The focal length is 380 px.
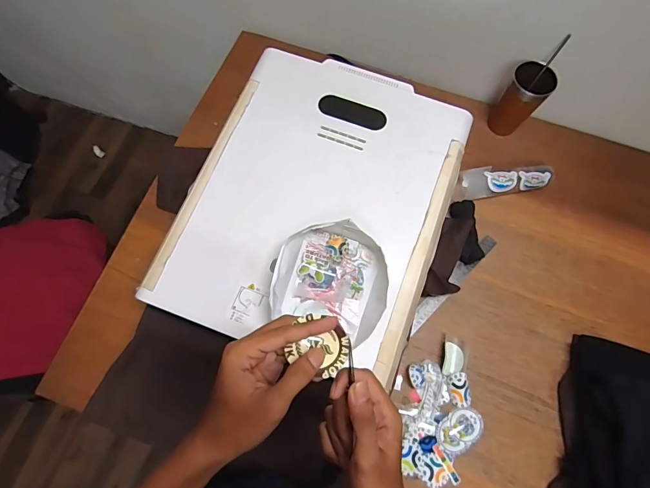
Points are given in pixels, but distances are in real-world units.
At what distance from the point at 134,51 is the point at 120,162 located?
52.0 cm

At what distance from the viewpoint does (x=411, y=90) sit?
2.251 ft

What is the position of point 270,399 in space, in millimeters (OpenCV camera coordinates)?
(-45, 128, 311)

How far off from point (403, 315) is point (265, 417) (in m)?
0.307

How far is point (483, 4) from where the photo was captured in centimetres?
73.7

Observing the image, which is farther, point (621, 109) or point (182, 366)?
point (621, 109)

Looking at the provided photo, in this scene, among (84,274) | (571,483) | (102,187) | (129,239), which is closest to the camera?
(571,483)

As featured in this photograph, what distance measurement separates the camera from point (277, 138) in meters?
0.648

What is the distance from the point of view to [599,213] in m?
0.803

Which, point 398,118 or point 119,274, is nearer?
point 398,118

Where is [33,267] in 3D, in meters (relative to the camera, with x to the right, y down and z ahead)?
(-0.745, 0.061, 0.967)

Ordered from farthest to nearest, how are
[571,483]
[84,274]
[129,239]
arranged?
[84,274] > [129,239] > [571,483]

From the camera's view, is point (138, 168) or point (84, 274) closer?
point (84, 274)

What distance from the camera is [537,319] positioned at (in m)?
0.730

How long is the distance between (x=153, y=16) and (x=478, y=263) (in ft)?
5.833

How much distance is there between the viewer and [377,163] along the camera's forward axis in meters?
0.635

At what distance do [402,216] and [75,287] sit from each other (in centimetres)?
92.3

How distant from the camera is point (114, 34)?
167.2cm

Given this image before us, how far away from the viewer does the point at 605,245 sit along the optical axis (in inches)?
30.87

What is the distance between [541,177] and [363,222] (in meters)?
0.429

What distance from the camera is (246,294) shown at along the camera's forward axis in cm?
56.5

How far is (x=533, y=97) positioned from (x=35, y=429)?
5.930ft

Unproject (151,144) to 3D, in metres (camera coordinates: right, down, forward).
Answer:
(-0.793, -0.455, 1.723)
